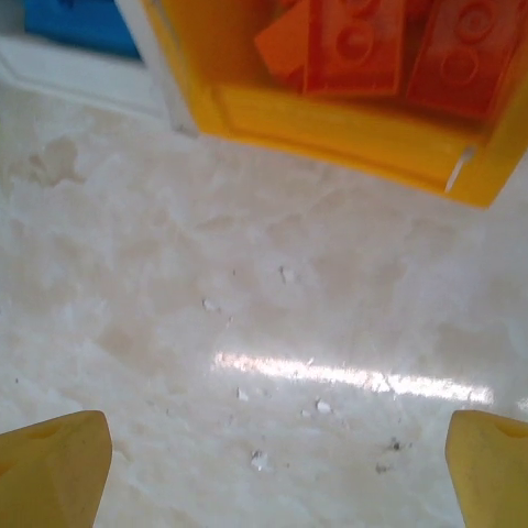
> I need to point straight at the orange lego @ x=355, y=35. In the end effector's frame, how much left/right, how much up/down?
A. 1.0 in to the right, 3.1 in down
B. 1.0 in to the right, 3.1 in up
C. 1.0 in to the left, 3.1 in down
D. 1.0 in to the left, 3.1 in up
B. 1.0 in to the right, 3.1 in up
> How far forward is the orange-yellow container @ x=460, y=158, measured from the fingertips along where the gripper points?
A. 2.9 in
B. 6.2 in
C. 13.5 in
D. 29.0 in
A. 2.9 in
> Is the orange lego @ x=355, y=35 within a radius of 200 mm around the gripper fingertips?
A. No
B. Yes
B. Yes
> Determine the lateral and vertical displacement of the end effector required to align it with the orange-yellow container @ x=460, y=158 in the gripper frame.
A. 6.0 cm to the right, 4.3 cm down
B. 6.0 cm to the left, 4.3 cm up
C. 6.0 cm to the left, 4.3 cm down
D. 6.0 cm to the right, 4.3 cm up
D. 6.0 cm to the right, 4.3 cm up
